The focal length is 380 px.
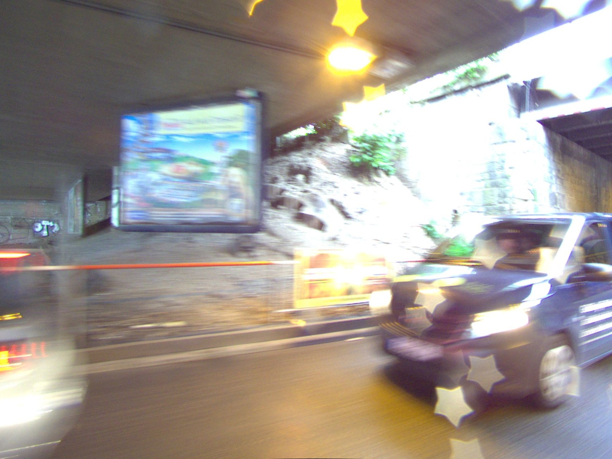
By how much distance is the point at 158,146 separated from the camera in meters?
8.93

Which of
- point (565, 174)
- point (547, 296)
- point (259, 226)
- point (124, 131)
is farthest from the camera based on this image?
point (565, 174)

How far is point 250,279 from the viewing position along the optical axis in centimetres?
721

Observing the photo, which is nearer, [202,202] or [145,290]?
[145,290]

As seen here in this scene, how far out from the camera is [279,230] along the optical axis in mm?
9002

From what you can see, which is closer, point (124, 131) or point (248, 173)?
point (248, 173)

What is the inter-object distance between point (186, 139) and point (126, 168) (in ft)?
5.85

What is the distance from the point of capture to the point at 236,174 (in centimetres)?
816

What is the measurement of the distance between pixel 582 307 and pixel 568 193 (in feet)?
32.7

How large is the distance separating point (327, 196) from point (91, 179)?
20.3 meters

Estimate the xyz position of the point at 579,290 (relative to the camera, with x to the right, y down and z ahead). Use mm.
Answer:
(2728, 589, 3662)

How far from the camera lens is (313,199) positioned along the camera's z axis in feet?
34.8

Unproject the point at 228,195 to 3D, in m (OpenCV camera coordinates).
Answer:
(-1.68, -0.72, 8.26)

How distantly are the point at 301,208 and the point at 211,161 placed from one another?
284 centimetres

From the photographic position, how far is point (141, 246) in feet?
30.2

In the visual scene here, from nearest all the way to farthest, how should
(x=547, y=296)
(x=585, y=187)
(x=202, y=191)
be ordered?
(x=547, y=296), (x=202, y=191), (x=585, y=187)

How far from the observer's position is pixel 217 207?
834 cm

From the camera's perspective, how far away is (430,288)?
3.69 metres

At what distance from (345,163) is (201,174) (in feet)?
19.3

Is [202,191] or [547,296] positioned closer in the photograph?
[547,296]

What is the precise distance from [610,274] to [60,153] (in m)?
18.6

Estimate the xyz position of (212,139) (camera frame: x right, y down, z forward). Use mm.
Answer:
(-2056, -1899, 8398)

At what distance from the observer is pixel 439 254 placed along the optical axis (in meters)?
4.96
